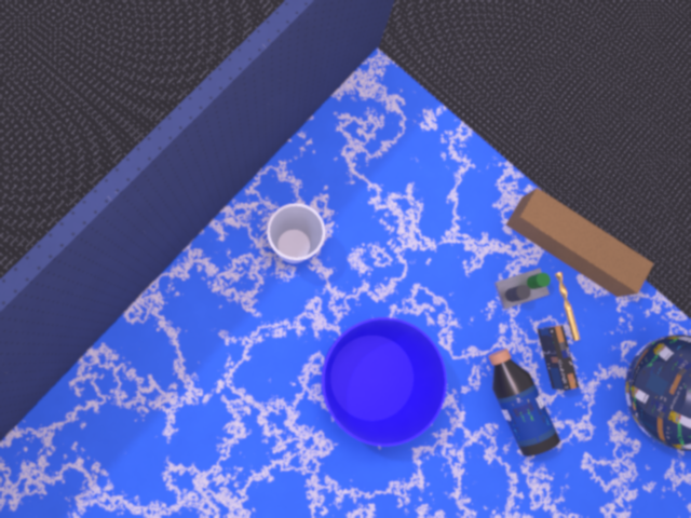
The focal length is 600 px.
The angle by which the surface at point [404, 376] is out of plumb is 90°.
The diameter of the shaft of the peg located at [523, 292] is 22 mm.
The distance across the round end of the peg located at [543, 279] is 22 mm.
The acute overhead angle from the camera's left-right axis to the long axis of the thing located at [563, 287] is 77°.
